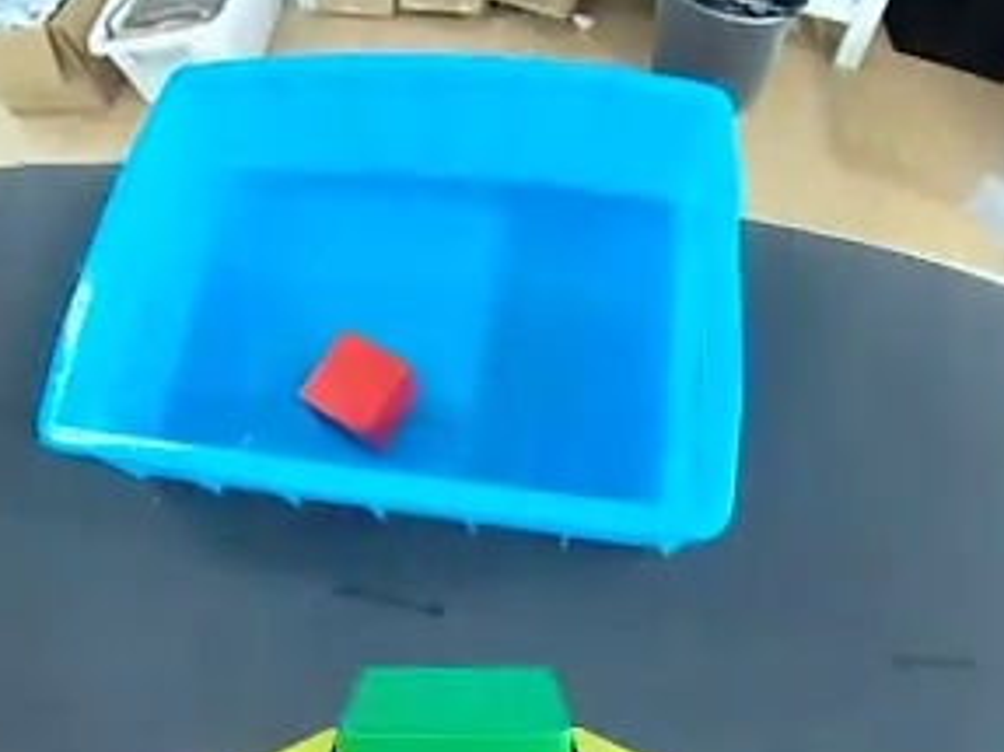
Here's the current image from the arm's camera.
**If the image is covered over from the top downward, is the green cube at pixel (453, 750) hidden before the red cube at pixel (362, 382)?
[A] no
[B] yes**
[A] no

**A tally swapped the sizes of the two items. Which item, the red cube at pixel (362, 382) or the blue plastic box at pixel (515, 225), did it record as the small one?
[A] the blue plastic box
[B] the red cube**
[A] the blue plastic box

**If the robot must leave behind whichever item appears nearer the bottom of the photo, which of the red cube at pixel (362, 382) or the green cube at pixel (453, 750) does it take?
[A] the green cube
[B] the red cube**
[B] the red cube

